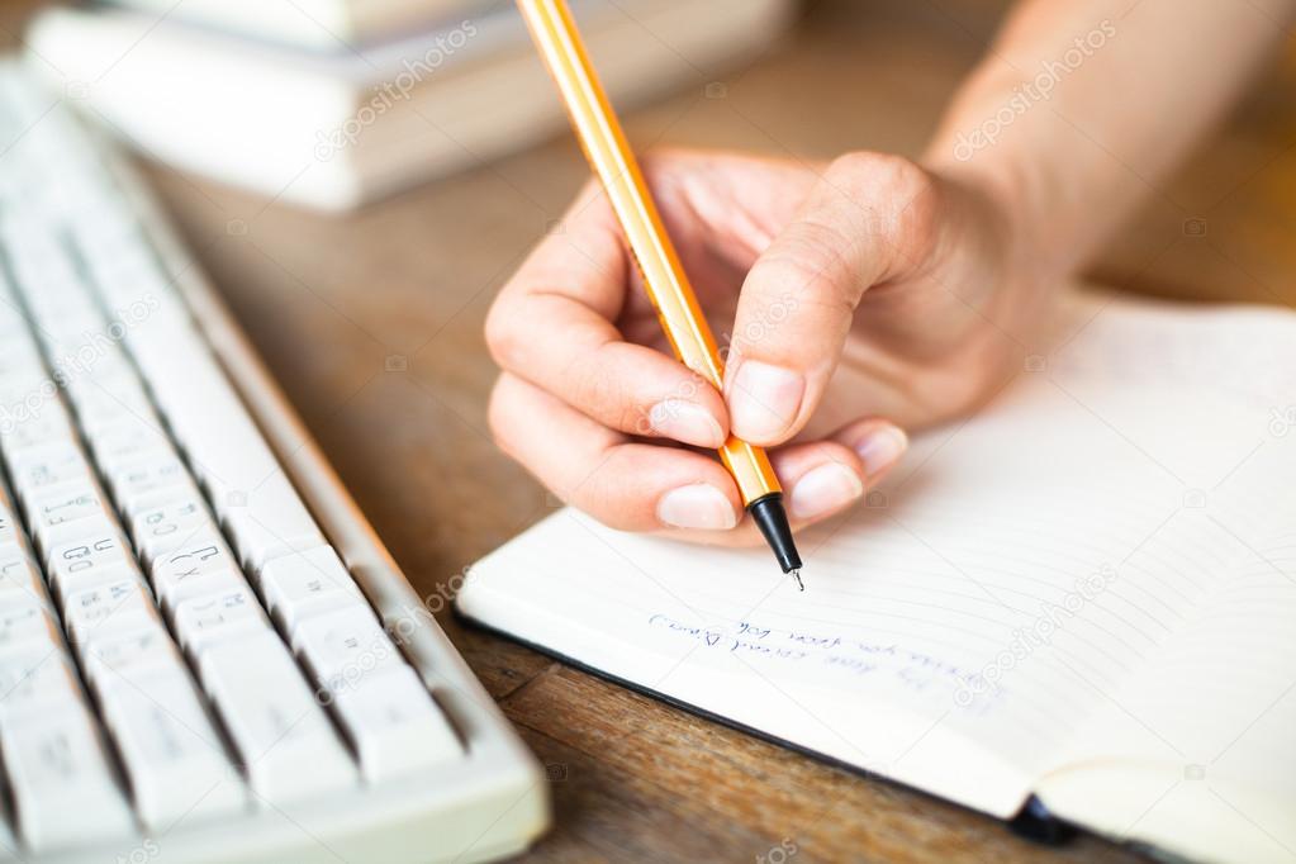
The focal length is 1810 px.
Camera-wise, the spacebar at pixel 224,450 or the keyboard key at pixel 275,721, which is closer? the keyboard key
